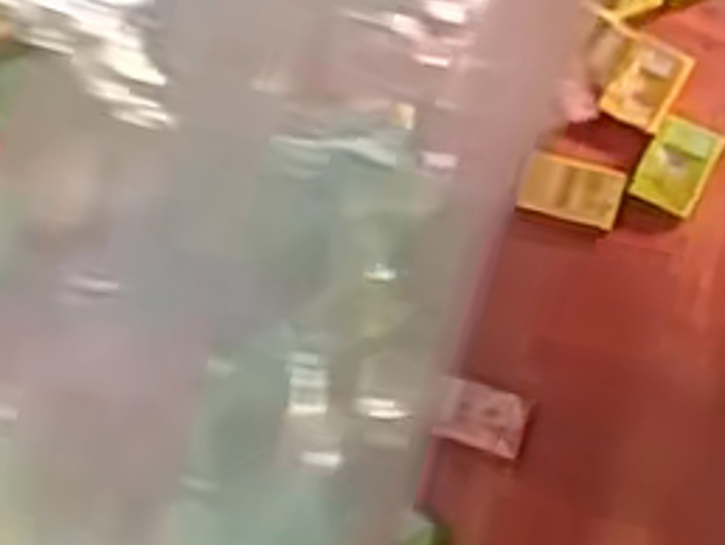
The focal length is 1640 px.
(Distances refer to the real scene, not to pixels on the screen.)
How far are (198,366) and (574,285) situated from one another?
10.0cm

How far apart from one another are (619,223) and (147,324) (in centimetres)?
12.7

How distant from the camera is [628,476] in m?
0.421

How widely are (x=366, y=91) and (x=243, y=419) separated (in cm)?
8.9

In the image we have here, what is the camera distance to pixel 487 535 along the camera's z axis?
1.353ft

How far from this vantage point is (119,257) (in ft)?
1.327

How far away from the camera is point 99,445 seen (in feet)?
1.318

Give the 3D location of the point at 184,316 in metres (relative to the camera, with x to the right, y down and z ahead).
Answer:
(-0.045, 0.011, 0.408)

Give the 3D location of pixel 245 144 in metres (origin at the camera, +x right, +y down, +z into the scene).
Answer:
(-0.029, -0.032, 0.412)

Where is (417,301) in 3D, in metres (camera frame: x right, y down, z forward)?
(0.014, 0.008, 0.420)

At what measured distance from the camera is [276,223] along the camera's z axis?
1.356 ft

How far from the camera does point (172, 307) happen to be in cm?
40.7

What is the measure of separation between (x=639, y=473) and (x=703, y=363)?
34 mm

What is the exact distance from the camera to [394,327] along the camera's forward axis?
1.369 feet

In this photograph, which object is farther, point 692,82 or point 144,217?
point 692,82

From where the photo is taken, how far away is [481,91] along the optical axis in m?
0.429

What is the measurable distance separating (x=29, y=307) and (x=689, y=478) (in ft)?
0.566

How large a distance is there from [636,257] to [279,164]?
0.319 feet

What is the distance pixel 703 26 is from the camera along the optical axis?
459 millimetres

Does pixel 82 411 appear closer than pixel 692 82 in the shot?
Yes
